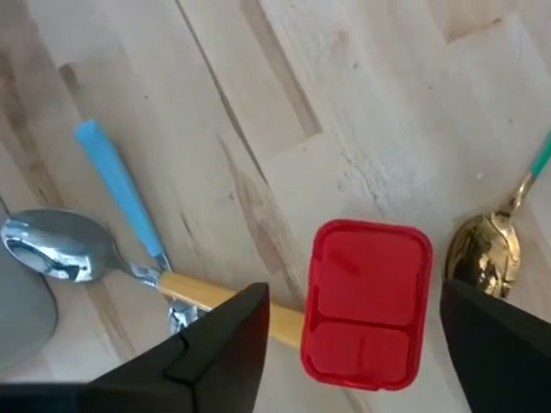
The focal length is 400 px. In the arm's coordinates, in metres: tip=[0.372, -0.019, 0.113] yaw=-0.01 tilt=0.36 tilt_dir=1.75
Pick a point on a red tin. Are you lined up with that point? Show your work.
Red tin: at (367, 301)
Going straight down, the gripper lands at: (355, 276)
Offset right in the image ≈ 0.005 m
Offset up in the image ≈ -0.010 m
Image right, in the arm's axes = (cos(yaw), sin(yaw)) = (cos(-0.01), sin(-0.01)) = (1.000, -0.010)
Image up, in the arm's axes = (-sin(yaw), cos(yaw)) = (0.010, 1.000)
Move = offset right * image right + offset up * image up = 0.005 * (1.000, -0.010) + (-0.010) * (0.010, 1.000) = (0.005, -0.010) m
Goal = tip + move = (0.372, -0.019) + (0.005, -0.010) = (0.377, -0.029) m
Distance to move = sqrt(0.005^2 + (-0.010)^2) = 0.011 m
Lined up (within 0.02 m)? 0.011 < 0.02, so yes
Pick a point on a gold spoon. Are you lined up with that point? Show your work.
Gold spoon: at (484, 253)
Going straight down, the gripper lands at: (355, 276)
Offset right in the image ≈ 0.069 m
Offset up in the image ≈ 0.006 m
Image right, in the arm's axes = (cos(yaw), sin(yaw)) = (cos(-0.01), sin(-0.01)) = (1.000, -0.010)
Image up, in the arm's axes = (-sin(yaw), cos(yaw)) = (0.010, 1.000)
Move = offset right * image right + offset up * image up = 0.069 * (1.000, -0.010) + 0.006 * (0.010, 1.000) = (0.069, 0.005) m
Goal = tip + move = (0.372, -0.019) + (0.069, 0.005) = (0.441, -0.014) m
Distance to move = sqrt(0.069^2 + 0.005^2) = 0.069 m
Lined up (within 0.02 m)? 0.069 >= 0.02, so no
